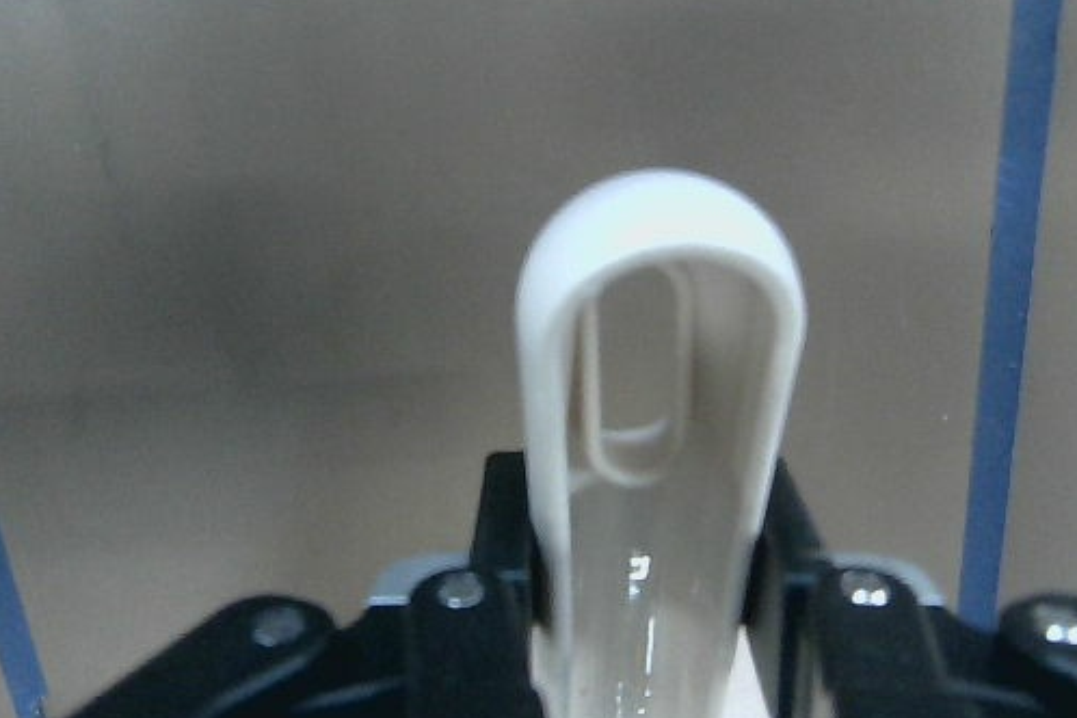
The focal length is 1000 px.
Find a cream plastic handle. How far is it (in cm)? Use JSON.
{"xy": [647, 513], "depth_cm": 15.4}
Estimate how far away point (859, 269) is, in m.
0.215
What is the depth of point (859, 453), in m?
0.229
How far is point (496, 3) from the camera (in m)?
0.196
